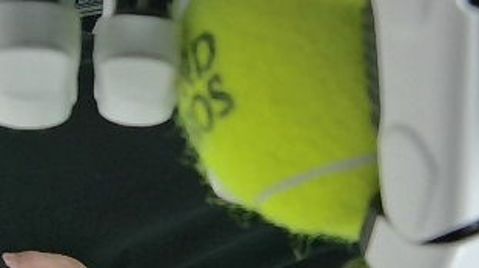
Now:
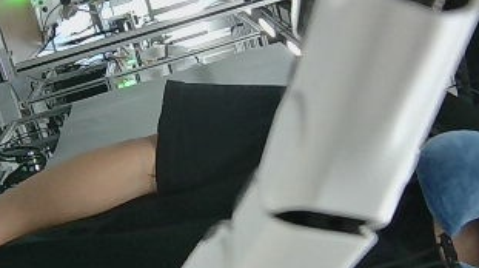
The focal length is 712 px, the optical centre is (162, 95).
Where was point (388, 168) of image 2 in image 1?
moved
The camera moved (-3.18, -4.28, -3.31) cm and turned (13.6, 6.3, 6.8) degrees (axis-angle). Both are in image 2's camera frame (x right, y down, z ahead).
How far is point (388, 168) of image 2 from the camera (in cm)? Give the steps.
In image 1: it moved, so can't triangulate
Estimated depth ≈ 10.6 cm
